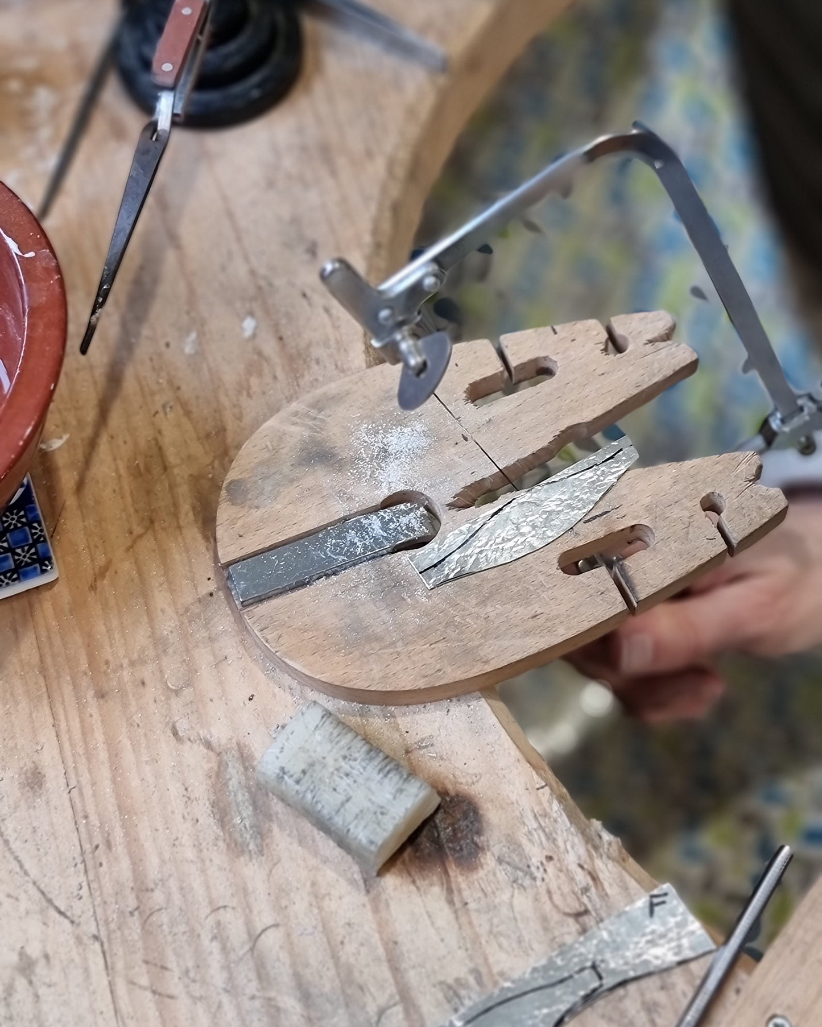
Which of these is bigger in the real scene: the wooden bench pin at (x=439, y=489) or the cut silver piece at (x=524, y=518)?
The wooden bench pin.
Longest side of the white rectangular block at (x=345, y=785) — how long? Round it.
Approx. 5 cm.
For this image, determine the depth of the wooden bench pin at (x=439, y=489). Round it.
Approx. 49 cm.
The white rectangular block at (x=345, y=785): how wide? Round it.
Approx. 3 cm.
How much is the width of the cut silver piece at (x=524, y=518)? Round it.
Approx. 2 cm.
I'd like the distance from the camera to the cut silver piece at (x=524, y=518). Round it.
Approx. 48 cm.
camera to the white rectangular block at (x=345, y=785) distance pls
Round it.
Approx. 43 cm.
